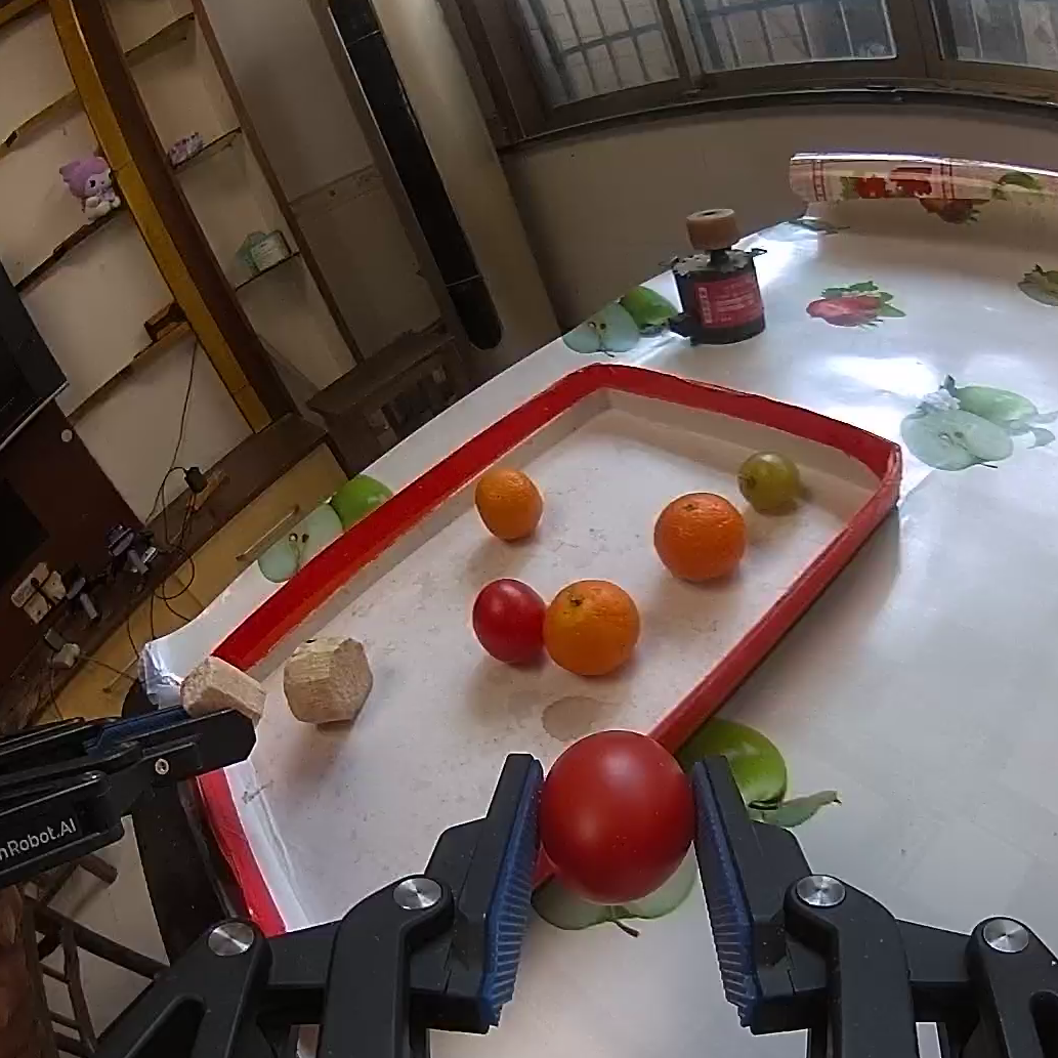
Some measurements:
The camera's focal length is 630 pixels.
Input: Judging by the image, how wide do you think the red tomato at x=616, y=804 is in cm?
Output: 2.8 centimeters
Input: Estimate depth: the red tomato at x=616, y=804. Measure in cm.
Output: 10.4 centimeters
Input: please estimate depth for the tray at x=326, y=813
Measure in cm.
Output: 22.4 centimeters
